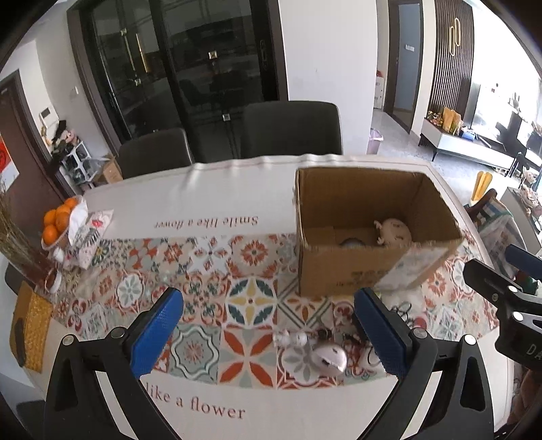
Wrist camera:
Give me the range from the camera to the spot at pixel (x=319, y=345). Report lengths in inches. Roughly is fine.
Depth: 10 inches.
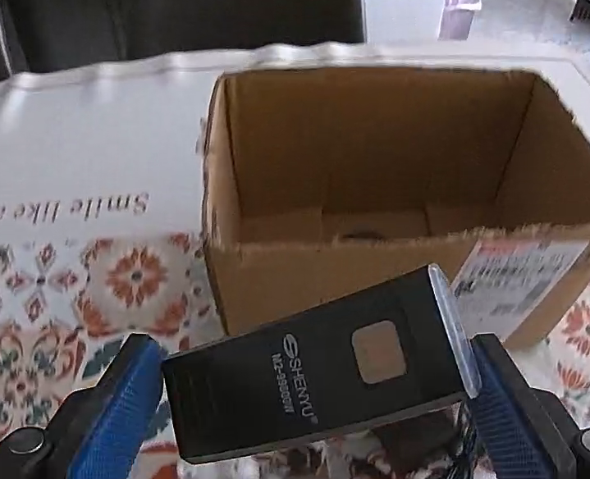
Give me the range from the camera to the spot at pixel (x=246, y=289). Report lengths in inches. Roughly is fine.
Depth: 10 inches.
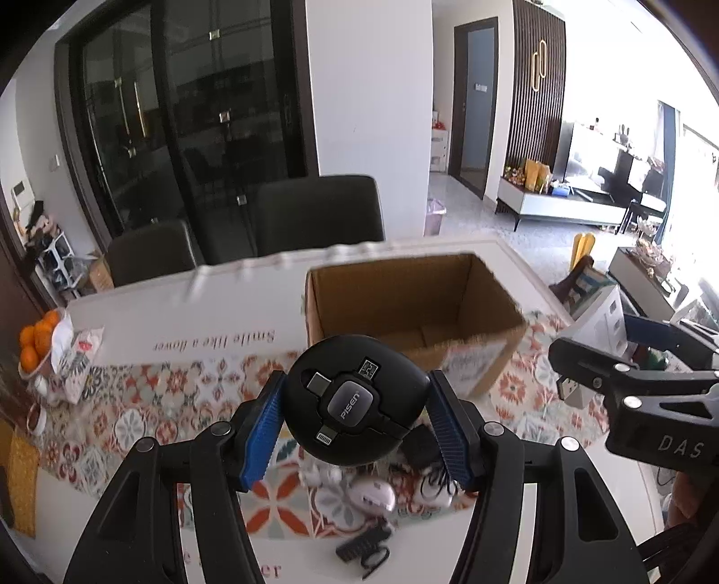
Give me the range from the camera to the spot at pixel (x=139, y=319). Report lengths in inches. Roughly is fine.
Depth: 20 inches.
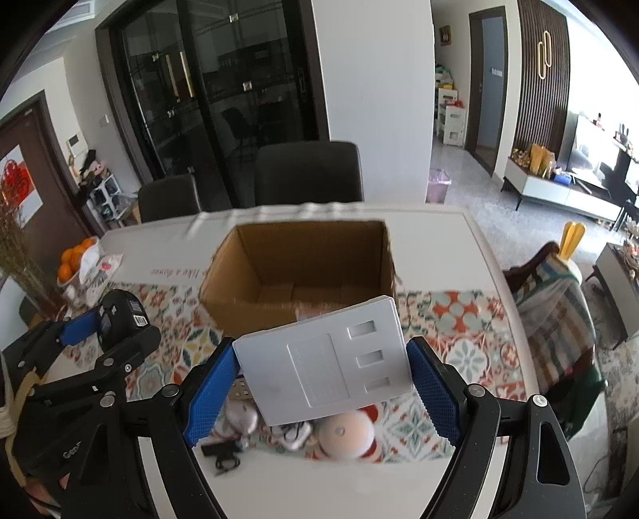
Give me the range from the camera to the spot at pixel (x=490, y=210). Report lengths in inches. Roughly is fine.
Depth: 69 inches.
